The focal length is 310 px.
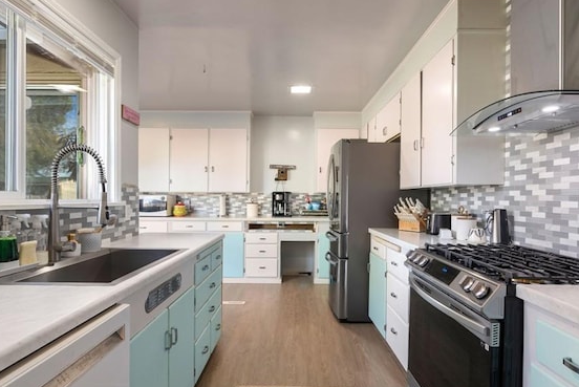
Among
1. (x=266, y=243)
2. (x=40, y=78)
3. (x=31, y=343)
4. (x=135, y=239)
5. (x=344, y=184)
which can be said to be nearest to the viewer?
(x=31, y=343)

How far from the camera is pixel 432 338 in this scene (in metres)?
1.41

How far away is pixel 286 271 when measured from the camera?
16.0 ft

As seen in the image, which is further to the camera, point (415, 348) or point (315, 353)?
point (315, 353)

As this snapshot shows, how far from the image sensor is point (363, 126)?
449 centimetres

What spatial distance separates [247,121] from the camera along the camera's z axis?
465 centimetres

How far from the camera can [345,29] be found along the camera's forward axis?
235 centimetres

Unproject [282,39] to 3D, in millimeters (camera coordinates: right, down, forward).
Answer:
(-56, -1244, 2521)

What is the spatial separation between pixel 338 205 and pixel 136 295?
222 centimetres

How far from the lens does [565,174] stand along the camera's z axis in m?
1.47

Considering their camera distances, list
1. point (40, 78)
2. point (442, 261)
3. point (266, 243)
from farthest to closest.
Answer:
point (266, 243) > point (40, 78) > point (442, 261)

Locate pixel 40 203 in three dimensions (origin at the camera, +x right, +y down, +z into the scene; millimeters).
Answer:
(-1147, 49, 1402)

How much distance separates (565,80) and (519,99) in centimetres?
19

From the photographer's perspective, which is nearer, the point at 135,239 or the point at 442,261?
the point at 442,261

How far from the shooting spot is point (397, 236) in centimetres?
224

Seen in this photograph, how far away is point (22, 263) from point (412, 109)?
8.85 feet

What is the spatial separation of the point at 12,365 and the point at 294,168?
4483mm

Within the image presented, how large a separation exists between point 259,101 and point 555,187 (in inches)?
133

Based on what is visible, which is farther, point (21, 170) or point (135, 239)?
point (135, 239)

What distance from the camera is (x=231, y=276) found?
4249mm

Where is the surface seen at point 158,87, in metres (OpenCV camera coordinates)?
(-1.54, -1.25, 3.65)

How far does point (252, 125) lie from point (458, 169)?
140 inches

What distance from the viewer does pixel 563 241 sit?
1.46 metres
